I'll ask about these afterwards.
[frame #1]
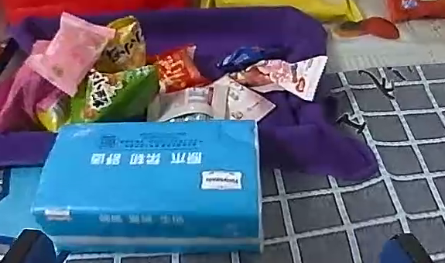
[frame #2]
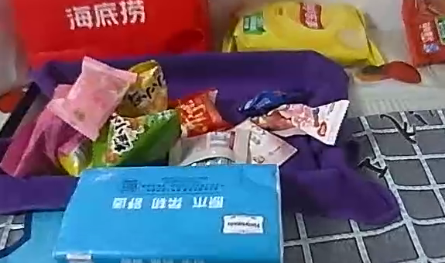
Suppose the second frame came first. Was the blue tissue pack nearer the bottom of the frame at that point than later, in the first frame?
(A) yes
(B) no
(A) yes
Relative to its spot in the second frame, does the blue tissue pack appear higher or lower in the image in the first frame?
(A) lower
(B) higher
(B) higher
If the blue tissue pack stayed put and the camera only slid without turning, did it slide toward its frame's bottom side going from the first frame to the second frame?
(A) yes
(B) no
(B) no
